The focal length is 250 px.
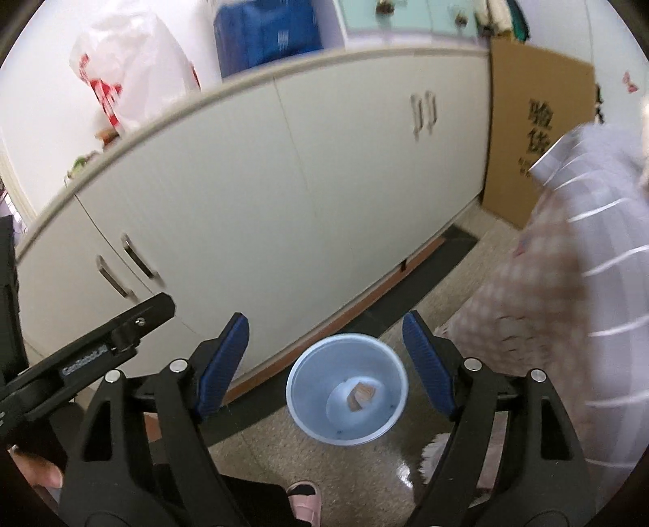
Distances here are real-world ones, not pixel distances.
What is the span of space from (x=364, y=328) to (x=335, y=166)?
0.545 meters

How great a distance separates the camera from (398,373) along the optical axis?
1.476 feet

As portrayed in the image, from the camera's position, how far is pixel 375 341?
0.500m

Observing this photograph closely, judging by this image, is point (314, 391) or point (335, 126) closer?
point (335, 126)

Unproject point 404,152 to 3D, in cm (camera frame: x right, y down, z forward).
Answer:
(20.6, -25.6, 60.0)

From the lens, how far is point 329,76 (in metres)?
0.387

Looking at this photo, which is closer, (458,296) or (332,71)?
(332,71)

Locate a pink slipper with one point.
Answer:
(304, 496)

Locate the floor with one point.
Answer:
(259,446)

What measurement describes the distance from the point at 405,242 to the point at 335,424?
2.039 feet

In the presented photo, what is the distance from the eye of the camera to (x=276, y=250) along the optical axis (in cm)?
53.0

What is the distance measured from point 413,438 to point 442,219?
782mm

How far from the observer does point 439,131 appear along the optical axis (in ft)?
2.101

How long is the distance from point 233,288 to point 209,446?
23.99 inches

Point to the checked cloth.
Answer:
[544,332]

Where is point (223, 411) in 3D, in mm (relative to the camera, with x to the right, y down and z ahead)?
(-349, 550, 669)

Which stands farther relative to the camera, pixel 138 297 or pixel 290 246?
pixel 290 246

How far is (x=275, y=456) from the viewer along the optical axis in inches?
21.34

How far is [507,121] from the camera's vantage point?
2.313 feet

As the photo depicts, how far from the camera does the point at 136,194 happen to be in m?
0.304
